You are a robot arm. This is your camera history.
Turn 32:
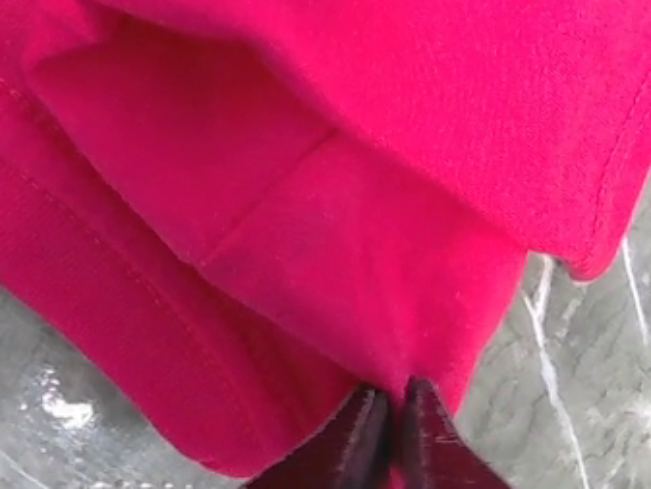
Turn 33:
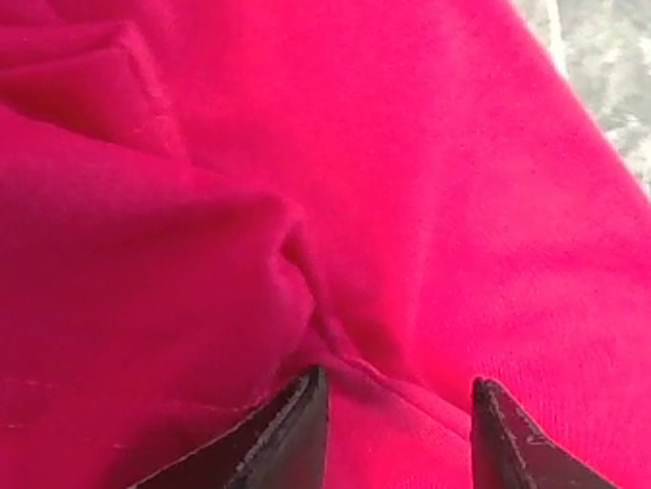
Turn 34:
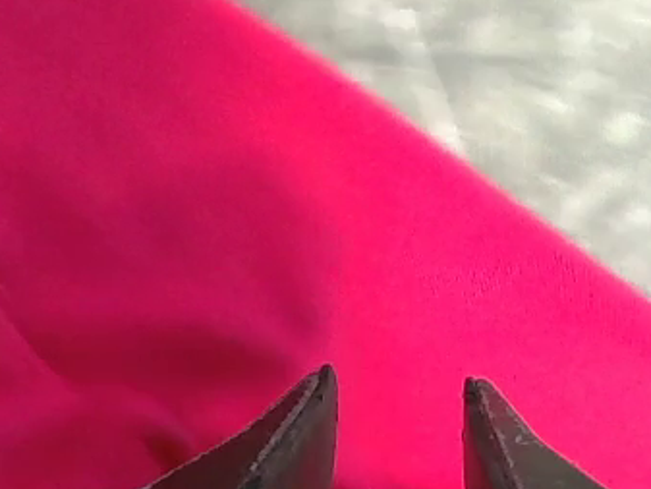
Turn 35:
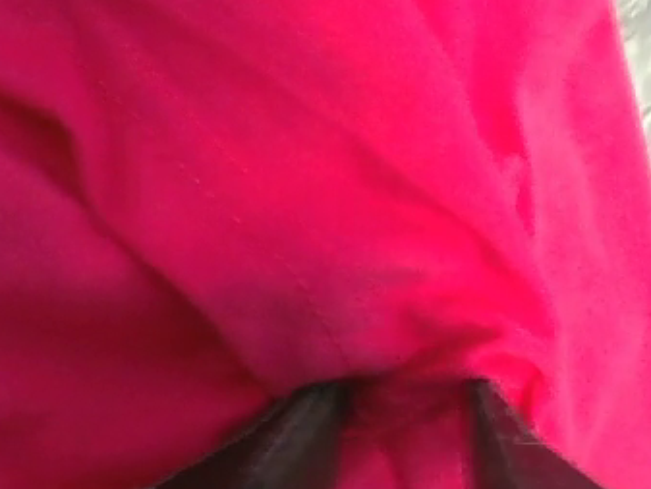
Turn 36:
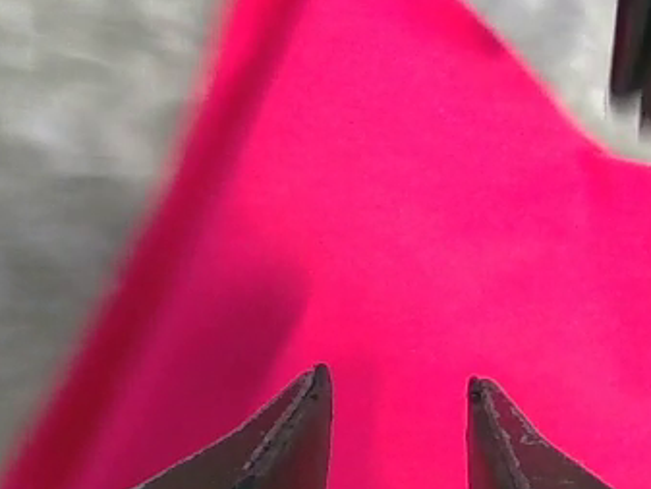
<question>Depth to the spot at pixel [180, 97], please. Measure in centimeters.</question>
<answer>Around 22.7 cm</answer>
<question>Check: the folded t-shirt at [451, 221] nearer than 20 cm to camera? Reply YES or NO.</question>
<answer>NO</answer>
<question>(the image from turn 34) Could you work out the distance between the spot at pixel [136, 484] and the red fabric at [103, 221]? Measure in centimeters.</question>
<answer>Around 5.6 cm</answer>
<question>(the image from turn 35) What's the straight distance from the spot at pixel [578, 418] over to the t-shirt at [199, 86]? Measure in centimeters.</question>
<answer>Around 11.8 cm</answer>
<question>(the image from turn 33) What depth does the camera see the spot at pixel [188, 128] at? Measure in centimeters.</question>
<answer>Around 15.4 cm</answer>
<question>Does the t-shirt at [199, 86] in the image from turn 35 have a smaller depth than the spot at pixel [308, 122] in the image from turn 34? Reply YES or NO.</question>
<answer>YES</answer>
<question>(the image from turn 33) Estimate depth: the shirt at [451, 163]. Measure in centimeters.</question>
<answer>Around 19.2 cm</answer>
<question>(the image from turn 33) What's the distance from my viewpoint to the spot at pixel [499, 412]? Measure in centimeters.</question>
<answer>Around 11.6 cm</answer>
